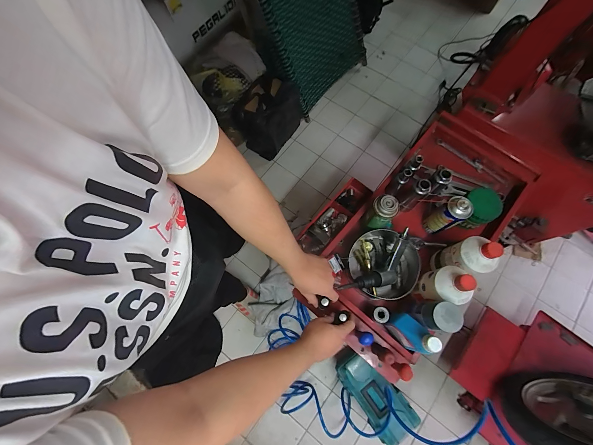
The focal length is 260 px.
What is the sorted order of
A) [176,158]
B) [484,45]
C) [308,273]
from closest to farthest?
[176,158] < [308,273] < [484,45]

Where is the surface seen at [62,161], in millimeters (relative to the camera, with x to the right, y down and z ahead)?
(-158, -41, 178)

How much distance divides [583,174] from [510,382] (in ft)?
3.058

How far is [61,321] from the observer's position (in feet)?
0.633

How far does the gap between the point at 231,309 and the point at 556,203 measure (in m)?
1.680

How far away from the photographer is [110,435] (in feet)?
0.703

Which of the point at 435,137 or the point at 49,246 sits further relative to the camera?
the point at 435,137

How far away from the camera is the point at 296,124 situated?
1.502 metres

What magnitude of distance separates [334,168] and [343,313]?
122.0 centimetres

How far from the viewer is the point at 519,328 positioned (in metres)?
1.242

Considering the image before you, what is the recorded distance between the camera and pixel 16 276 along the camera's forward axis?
0.174m

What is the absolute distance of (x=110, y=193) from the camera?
216mm

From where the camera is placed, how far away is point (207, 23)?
5.521 feet

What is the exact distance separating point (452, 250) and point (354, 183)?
34.4 centimetres

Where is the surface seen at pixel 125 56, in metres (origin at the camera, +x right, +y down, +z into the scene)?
(-0.128, -0.124, 0.196)

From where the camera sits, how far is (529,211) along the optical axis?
1.338 m

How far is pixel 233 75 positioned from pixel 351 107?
2.745 feet

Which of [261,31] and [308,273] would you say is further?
[261,31]

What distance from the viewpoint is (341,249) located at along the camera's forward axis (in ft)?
2.674

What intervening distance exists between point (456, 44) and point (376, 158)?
1450 millimetres

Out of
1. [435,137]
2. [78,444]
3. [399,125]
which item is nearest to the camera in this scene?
[78,444]

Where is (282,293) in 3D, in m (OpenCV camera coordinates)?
(-0.071, 0.360, 1.330)
